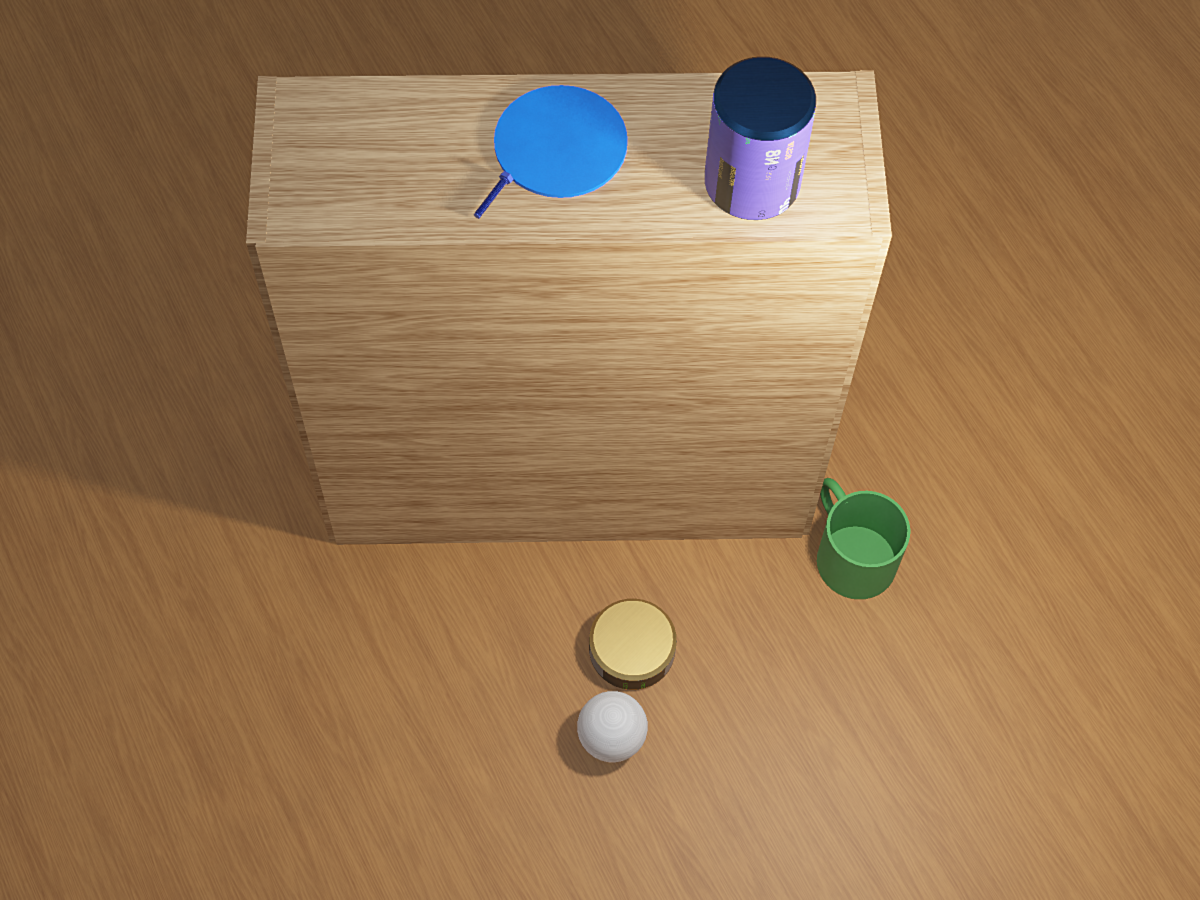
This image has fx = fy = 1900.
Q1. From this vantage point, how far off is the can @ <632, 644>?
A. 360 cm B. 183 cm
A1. B

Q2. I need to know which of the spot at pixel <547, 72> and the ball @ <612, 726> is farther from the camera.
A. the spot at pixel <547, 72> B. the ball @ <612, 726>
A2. A

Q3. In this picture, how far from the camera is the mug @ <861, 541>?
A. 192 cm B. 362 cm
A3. A

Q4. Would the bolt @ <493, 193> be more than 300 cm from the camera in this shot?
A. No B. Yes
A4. A

